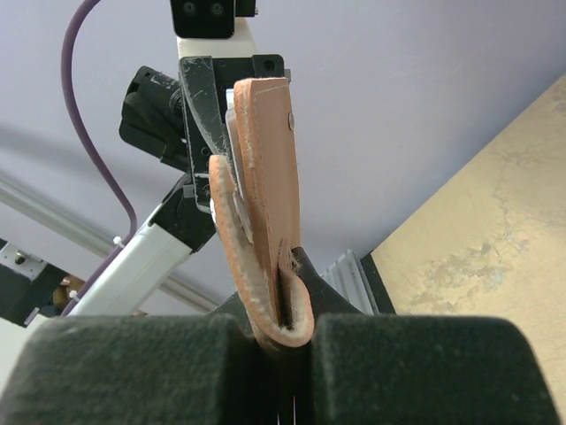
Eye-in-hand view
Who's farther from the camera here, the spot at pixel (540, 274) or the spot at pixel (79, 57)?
spot at pixel (79, 57)

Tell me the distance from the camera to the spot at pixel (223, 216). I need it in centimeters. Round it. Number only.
8

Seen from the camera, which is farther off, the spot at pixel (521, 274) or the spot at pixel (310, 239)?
spot at pixel (310, 239)

